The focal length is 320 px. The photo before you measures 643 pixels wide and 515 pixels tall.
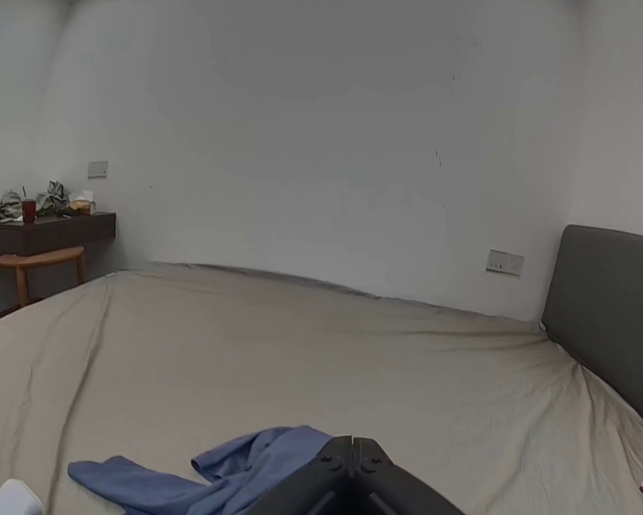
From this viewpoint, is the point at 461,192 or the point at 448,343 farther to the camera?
the point at 461,192

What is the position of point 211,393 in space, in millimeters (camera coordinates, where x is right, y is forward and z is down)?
(-224, 578, 261)

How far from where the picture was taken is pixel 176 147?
1488mm

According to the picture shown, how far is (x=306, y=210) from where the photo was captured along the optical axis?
1432 mm

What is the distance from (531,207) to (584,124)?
0.536m

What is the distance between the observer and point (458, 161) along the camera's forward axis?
4.233 feet

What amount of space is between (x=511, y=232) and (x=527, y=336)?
0.475 m

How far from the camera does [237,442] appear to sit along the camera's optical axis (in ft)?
1.454

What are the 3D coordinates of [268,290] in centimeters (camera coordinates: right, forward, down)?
(-21.5, 129.8, 13.1)

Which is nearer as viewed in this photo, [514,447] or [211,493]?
[211,493]

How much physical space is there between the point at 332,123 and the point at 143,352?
3.779ft

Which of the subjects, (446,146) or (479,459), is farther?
(446,146)

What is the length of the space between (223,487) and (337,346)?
0.559 m

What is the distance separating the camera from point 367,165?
1.360 m

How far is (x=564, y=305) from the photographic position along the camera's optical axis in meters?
1.095

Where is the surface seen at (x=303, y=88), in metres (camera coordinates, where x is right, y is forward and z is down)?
(-0.092, 1.353, -0.772)

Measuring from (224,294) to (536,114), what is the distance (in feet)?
5.146

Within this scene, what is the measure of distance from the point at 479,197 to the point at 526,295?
1.707 ft

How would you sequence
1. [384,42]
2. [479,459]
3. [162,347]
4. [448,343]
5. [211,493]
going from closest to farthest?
1. [211,493]
2. [479,459]
3. [162,347]
4. [448,343]
5. [384,42]

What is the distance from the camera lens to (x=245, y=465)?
402 millimetres

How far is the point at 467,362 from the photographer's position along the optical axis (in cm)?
82.9

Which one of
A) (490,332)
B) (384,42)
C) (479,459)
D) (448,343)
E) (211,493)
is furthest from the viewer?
(384,42)

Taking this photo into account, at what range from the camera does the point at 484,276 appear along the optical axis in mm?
1341
